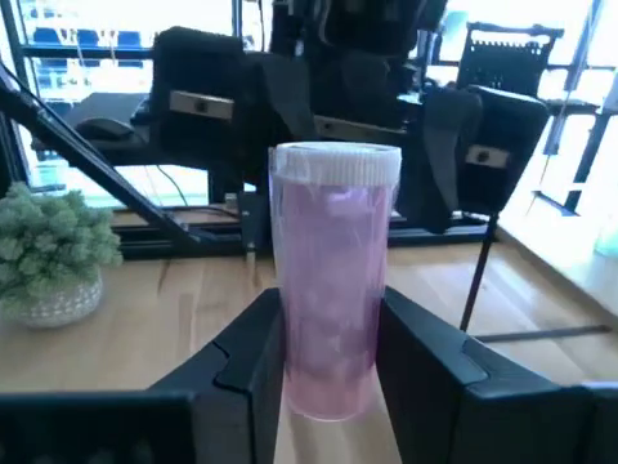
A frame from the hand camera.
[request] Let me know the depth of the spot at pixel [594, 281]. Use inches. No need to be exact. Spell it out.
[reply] twelve inches
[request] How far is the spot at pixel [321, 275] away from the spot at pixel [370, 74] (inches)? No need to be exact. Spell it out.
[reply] five inches
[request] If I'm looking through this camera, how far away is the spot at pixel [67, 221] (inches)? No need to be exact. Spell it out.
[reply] fifteen inches
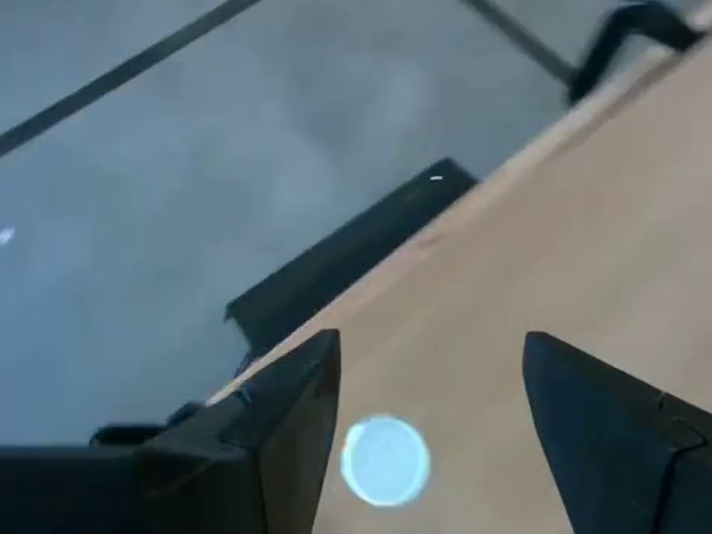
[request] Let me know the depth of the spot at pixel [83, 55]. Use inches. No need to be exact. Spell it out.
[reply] fifty-nine inches
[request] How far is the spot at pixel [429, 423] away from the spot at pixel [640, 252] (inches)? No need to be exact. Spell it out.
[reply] five inches
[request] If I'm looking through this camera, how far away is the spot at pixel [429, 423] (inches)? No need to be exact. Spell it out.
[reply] eight inches
